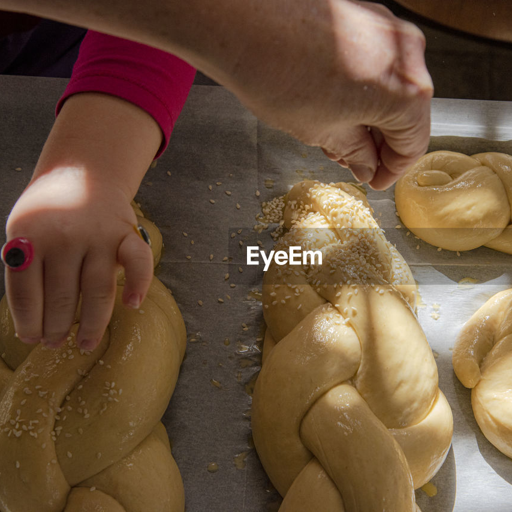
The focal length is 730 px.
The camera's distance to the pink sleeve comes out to 369 mm.
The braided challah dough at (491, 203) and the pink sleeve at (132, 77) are 277 mm apart.
